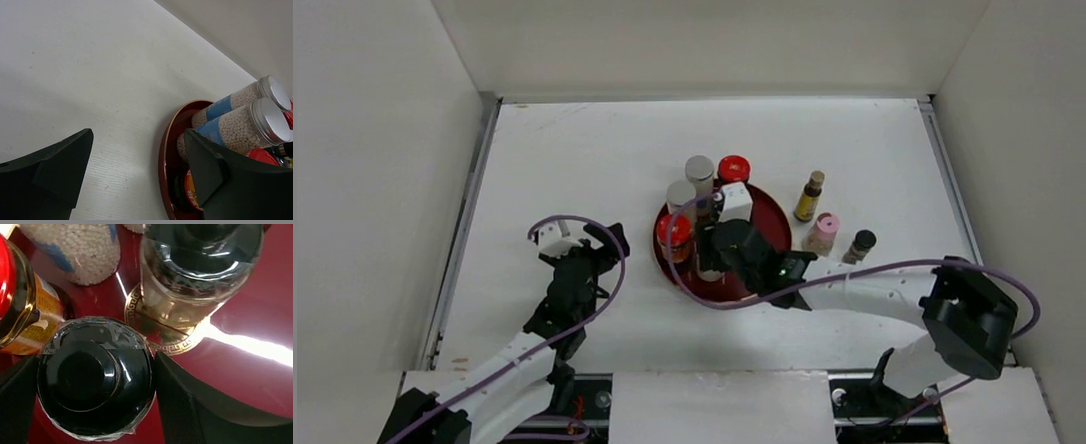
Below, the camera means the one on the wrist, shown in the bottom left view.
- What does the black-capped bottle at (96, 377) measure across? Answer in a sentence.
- For the black-capped bottle at (96, 377), the width is 50 millimetres.
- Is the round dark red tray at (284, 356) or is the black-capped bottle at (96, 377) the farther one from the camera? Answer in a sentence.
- Comparing the black-capped bottle at (96, 377) and the round dark red tray at (284, 356), the more distant object is the round dark red tray.
